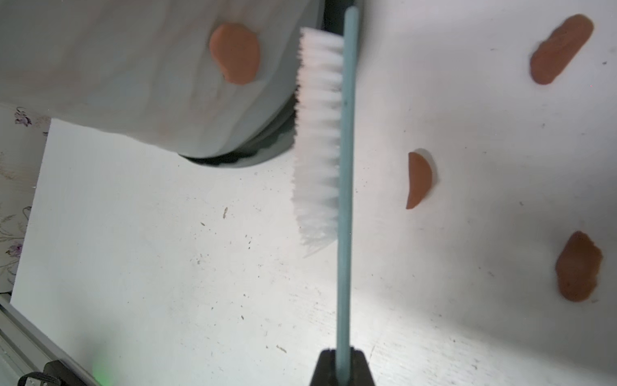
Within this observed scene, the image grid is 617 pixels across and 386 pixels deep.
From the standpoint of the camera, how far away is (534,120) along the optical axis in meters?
0.144

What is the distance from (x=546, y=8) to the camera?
0.492ft

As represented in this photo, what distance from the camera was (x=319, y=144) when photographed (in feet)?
0.311

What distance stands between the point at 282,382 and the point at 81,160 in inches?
14.29

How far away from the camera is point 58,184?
39.7 centimetres

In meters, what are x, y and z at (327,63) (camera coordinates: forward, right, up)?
(0.096, 0.007, 0.041)

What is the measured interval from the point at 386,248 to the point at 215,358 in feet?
0.560

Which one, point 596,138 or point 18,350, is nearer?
point 596,138

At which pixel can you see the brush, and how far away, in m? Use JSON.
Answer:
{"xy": [319, 135], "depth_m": 0.095}

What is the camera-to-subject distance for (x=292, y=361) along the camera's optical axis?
19.5 cm

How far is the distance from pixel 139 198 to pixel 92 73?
201 millimetres

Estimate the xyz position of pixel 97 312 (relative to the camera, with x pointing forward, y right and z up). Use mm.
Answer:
(322, -234, -125)

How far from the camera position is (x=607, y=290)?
0.117 m

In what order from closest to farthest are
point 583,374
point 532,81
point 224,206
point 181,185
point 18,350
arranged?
point 583,374 < point 532,81 < point 224,206 < point 181,185 < point 18,350

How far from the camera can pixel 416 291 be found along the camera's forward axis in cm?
16.0

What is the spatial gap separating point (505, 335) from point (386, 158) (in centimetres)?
11.8

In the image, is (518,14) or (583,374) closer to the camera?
(583,374)

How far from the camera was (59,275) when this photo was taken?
37.2 centimetres
